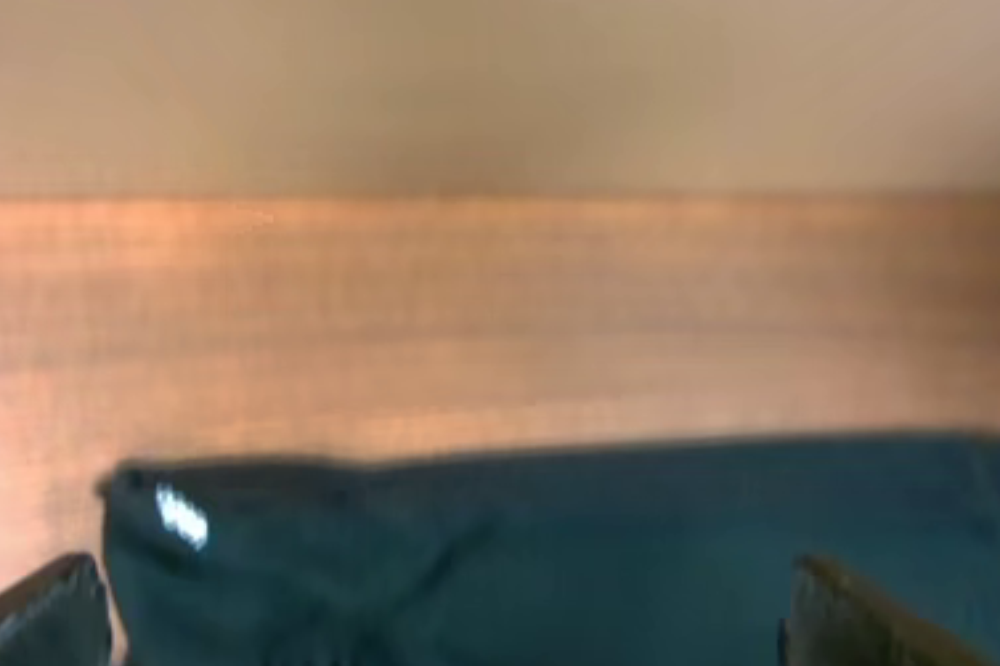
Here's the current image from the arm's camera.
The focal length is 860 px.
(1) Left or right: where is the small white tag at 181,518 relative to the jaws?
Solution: left
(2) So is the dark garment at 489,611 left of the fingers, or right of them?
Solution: right
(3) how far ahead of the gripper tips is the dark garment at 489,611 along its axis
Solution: 0.238 m
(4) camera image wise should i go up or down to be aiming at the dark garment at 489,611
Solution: down
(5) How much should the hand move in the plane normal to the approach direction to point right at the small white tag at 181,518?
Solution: 0.121 m to the left; 0.188 m down
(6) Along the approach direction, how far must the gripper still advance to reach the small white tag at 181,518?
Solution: 0.228 m
